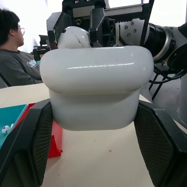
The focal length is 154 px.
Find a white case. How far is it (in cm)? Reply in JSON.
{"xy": [94, 85], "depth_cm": 7.1}
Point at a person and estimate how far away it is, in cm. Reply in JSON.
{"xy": [11, 58], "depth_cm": 95.8}
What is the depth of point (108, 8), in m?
0.155
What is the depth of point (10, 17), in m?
1.002
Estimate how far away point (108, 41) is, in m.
0.121
